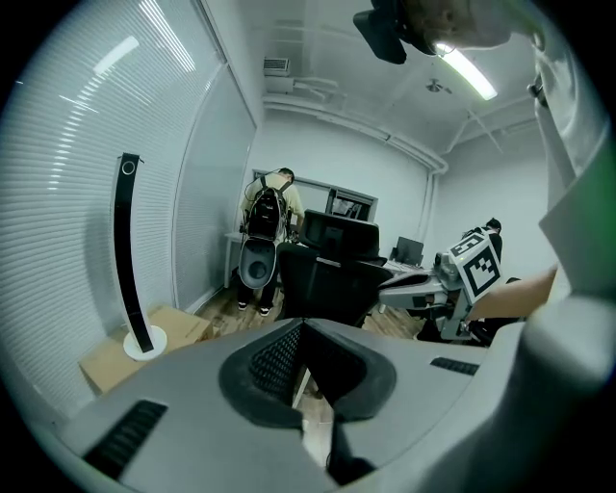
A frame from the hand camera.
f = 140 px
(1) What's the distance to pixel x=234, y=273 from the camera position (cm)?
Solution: 224 cm.
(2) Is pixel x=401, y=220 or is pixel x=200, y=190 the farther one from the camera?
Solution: Pixel x=401, y=220.
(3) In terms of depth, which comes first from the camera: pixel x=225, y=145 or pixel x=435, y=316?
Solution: Pixel x=435, y=316.
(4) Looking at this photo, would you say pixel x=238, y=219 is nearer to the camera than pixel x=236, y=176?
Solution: No.
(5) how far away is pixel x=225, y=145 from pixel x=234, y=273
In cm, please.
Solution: 184 cm.
